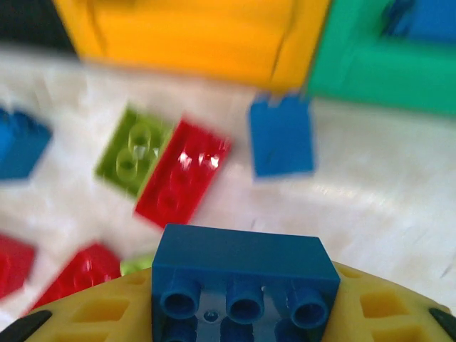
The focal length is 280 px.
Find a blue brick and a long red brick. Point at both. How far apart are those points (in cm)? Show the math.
Blue brick: pixel (246, 274), depth: about 6.9 cm
Long red brick: pixel (182, 171), depth: about 15.9 cm
Offset across the image: about 4.0 cm
Depth offset = 15.9 - 6.9 = 9.0 cm
Distance = sqrt(offset across the image^2 + depth offset^2) = sqrt(4.0^2 + 9.0^2) = 9.8 cm
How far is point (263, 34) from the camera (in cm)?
12.7
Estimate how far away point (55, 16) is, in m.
0.135
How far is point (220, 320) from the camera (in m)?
0.075
